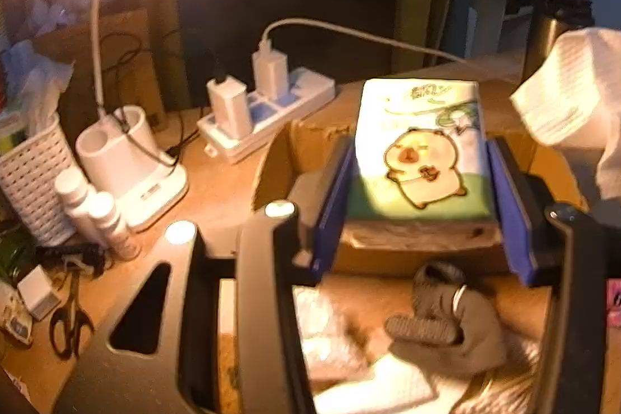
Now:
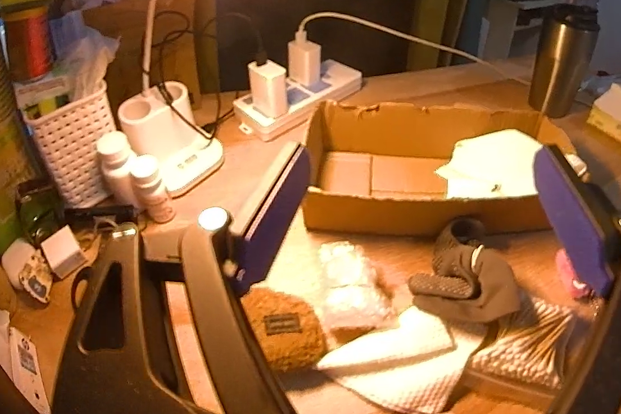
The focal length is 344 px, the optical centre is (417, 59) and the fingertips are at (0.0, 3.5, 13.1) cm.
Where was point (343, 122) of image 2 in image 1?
[311, 143]
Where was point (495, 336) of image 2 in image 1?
[480, 386]
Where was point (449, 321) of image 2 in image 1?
[429, 370]
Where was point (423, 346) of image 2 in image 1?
[400, 397]
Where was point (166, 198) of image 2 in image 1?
[128, 235]
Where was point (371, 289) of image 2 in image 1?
[339, 339]
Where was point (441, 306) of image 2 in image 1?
[420, 354]
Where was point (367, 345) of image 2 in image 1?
[339, 397]
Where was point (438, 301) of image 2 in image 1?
[417, 348]
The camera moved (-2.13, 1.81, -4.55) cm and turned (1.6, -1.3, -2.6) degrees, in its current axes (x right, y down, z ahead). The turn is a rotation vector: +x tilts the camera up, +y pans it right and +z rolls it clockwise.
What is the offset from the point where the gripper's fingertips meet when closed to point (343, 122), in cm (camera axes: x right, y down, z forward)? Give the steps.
Same point in image 1: (311, 143)
Lens distortion: too large to triangulate
Depth ≈ 35.8 cm
Right of the camera ≈ -8.0 cm
Down from the camera ≈ 6.7 cm
Offset = (right, down, depth) - fingertips = (-8.0, 6.7, 35.8) - (0.0, 3.5, 13.1) = (-8.0, 3.2, 22.7) cm
Between the fingers? no
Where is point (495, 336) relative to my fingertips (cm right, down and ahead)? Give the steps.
Same point in image 1: (480, 386)
Lens distortion: too large to triangulate
Depth ≈ 18.9 cm
Right of the camera ≈ 5.8 cm
Down from the camera ≈ 20.6 cm
Offset = (right, down, depth) - fingertips = (5.8, 20.6, 18.9) - (0.0, 3.5, 13.1) = (5.8, 17.1, 5.8) cm
Between the fingers? no
